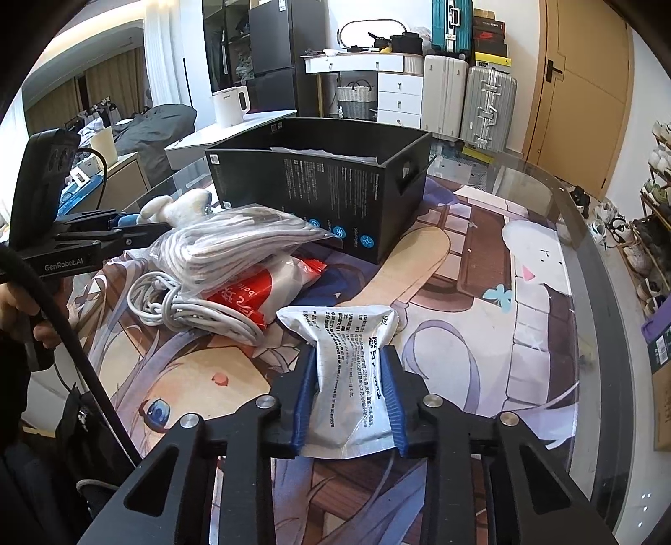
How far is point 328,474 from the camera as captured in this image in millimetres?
94

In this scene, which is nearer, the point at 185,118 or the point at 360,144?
the point at 360,144

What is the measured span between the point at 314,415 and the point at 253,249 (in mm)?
91

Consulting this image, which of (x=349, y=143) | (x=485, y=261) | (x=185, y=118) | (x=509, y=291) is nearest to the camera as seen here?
(x=509, y=291)

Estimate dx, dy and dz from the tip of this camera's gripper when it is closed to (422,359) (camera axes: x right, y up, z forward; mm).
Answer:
(40, -1, 4)

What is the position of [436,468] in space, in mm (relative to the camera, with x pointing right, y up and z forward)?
(21, -43, 48)

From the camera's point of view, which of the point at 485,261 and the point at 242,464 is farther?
the point at 485,261

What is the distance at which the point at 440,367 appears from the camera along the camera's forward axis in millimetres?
130

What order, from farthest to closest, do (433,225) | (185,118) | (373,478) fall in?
(185,118)
(433,225)
(373,478)

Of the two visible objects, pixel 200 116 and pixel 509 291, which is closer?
pixel 509 291

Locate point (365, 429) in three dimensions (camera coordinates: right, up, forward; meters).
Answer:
(0.007, -0.059, 0.098)

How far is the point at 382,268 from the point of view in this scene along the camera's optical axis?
0.181m

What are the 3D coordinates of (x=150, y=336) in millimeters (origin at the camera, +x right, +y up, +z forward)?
(-140, -32, 141)

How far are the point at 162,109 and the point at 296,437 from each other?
2.411 metres

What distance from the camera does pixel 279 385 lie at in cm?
8.5

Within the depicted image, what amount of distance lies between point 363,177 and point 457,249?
10.3 centimetres

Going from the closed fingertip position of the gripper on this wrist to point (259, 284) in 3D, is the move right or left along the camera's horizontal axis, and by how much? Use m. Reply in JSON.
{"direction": "left", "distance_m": 0.051}

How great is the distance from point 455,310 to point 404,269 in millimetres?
47

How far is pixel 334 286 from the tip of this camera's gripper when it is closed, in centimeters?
5.7

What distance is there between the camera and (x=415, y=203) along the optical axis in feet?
0.724

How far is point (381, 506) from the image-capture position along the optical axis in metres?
0.084

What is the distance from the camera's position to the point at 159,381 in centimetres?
12.0

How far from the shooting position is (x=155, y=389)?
0.116 m

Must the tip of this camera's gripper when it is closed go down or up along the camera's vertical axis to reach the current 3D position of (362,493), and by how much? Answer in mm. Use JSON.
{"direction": "down", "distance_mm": 54}

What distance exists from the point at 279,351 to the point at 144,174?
813 mm

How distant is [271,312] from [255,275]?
24mm

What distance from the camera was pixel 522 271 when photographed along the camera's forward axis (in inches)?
7.03
